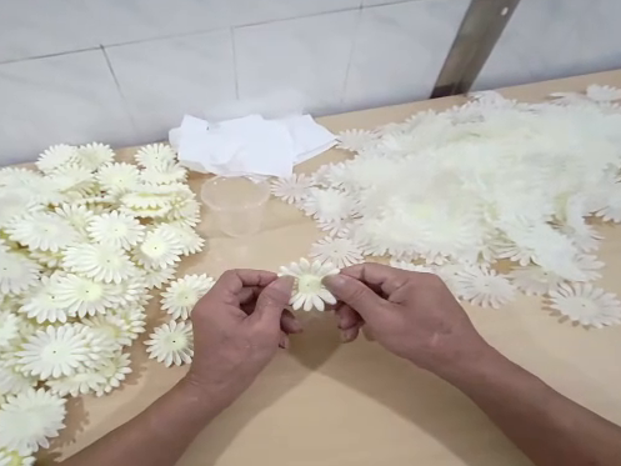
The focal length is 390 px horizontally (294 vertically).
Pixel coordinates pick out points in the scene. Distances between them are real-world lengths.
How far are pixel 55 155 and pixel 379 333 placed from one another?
1.588 feet

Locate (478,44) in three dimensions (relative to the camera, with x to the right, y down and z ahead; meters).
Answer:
(0.199, -0.308, 0.614)

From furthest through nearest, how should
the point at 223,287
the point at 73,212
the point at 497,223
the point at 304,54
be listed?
the point at 304,54
the point at 497,223
the point at 73,212
the point at 223,287

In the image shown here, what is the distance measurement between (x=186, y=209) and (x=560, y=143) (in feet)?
1.271

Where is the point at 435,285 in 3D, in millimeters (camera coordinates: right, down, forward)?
(89, 54, 310)

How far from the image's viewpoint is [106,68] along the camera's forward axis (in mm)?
468

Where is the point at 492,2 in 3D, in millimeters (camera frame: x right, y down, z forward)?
(195, -342, 570)

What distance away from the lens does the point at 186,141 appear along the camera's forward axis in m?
0.521

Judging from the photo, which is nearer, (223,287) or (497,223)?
(223,287)

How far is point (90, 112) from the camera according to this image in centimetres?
50.0

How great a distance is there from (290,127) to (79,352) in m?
0.466

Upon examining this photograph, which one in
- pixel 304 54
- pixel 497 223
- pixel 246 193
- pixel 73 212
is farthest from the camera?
pixel 304 54

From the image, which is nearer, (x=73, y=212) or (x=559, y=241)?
(x=73, y=212)

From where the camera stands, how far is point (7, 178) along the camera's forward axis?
437mm

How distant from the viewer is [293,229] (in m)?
0.455

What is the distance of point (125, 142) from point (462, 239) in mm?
461

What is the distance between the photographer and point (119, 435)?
22.9 cm

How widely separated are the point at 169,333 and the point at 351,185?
0.992 ft

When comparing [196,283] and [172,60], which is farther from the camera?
[172,60]

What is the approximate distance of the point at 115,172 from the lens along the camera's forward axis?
18.58 inches

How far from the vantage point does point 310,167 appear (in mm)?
538

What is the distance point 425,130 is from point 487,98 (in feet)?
0.488

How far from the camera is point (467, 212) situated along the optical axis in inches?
16.79
